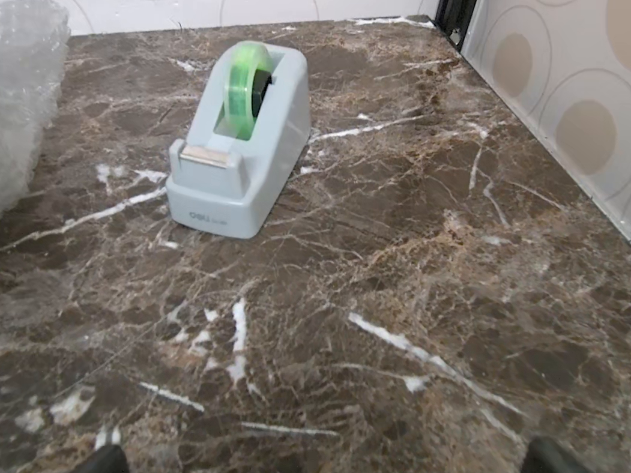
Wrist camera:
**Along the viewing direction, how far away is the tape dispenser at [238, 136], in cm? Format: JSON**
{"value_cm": 22.8}

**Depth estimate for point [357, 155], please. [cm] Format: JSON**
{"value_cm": 27.4}

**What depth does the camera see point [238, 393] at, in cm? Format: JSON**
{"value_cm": 17.3}

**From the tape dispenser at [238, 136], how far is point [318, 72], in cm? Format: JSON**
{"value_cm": 13.9}

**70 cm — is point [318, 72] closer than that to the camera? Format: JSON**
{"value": true}

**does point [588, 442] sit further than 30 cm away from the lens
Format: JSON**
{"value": false}

